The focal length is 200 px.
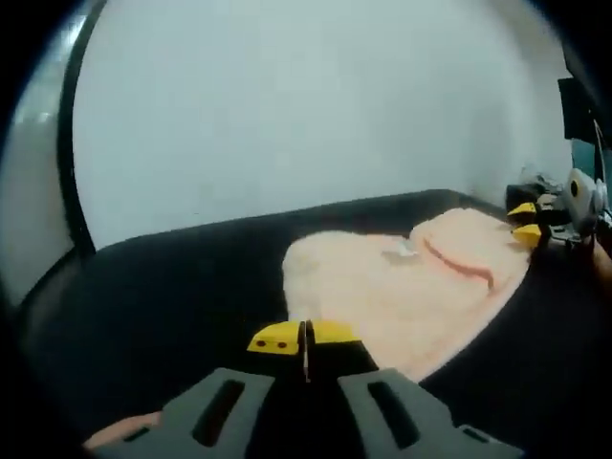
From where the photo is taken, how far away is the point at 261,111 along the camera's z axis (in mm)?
399

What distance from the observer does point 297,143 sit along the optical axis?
451mm

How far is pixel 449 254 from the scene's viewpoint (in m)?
0.20

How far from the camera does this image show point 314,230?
36.2 centimetres

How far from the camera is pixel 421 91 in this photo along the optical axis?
1.483 ft

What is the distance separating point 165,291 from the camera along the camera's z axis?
215 millimetres

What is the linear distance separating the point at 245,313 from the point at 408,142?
593mm

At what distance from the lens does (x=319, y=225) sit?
1.257ft

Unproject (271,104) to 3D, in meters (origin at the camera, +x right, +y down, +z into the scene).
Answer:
(-0.093, -0.290, 0.398)

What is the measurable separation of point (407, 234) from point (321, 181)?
0.26m

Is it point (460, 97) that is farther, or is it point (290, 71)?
point (460, 97)

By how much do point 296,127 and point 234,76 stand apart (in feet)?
0.68

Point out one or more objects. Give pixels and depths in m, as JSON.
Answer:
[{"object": "table", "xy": [163, 295], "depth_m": 0.204}]

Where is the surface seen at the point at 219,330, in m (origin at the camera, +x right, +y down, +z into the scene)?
(-0.088, 0.095, 0.162)

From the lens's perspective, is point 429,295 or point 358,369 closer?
point 358,369

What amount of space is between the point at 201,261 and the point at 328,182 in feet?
1.16

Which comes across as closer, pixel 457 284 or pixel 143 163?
pixel 457 284

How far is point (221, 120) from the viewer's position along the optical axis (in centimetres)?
38.4
